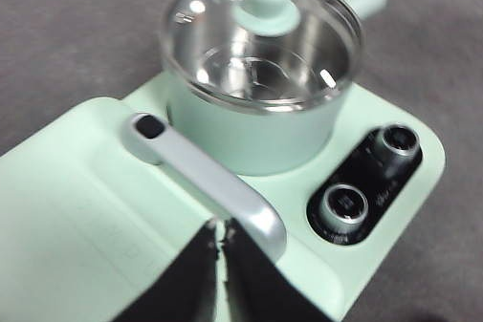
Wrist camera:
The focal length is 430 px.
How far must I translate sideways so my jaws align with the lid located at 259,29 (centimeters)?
Roughly 2.7 centimeters to the right for the lid located at 259,29.
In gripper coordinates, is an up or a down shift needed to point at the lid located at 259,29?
For pointing at the lid located at 259,29, the required vertical shift in the gripper's own frame is up.
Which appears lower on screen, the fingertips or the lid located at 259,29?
In the picture, the fingertips appear lower than the lid located at 259,29.
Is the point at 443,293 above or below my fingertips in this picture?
In the picture, the point at 443,293 is below the fingertips.
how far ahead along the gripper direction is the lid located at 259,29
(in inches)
Approx. 8.5 inches.
